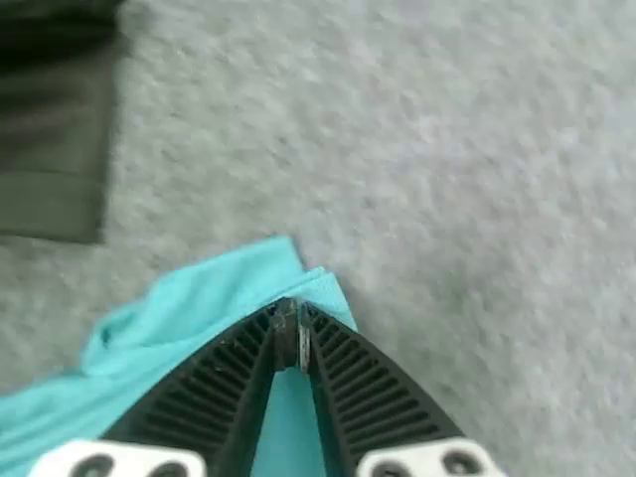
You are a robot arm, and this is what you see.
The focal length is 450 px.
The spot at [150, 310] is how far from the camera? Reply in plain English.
Roughly 126 mm from the viewpoint.
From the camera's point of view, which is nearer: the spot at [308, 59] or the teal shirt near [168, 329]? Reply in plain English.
The teal shirt near [168, 329] is closer to the camera.
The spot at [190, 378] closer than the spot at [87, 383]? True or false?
True
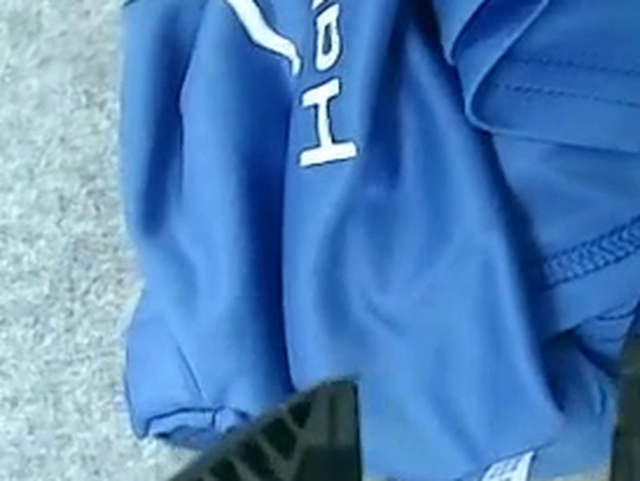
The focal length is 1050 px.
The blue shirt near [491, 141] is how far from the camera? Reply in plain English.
Roughly 230 mm from the viewpoint.
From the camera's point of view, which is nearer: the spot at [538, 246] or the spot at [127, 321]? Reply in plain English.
The spot at [538, 246] is closer to the camera.
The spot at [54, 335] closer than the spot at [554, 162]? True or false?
False
